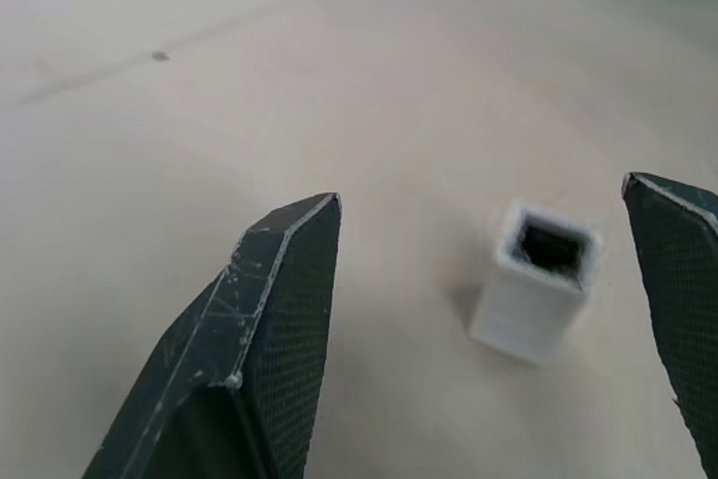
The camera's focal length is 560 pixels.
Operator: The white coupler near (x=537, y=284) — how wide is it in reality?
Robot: 19 millimetres
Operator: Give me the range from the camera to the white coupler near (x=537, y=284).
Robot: 107 millimetres
